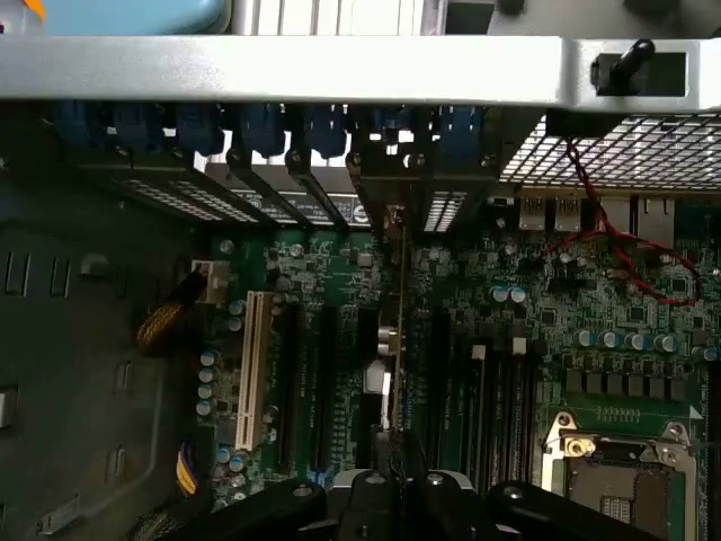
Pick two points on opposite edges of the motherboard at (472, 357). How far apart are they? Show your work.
Real size: about 27.6 cm
Edges: (206, 339), (712, 375)
Size in pixels = sqrt((712 - 206)^2 + (375 - 339)^2) = 507 px
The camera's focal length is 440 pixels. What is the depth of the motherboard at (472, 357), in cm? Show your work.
Distance from the camera = focal length * real size / size in pixels = 440 * 27.6 / 507 = 24.0 cm
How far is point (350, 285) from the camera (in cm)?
25.2
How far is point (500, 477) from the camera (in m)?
0.235
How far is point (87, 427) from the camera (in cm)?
17.9
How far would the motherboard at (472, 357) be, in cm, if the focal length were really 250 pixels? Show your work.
Distance from the camera = focal length * real size / size in pixels = 250 * 27.6 / 507 = 13.6 cm
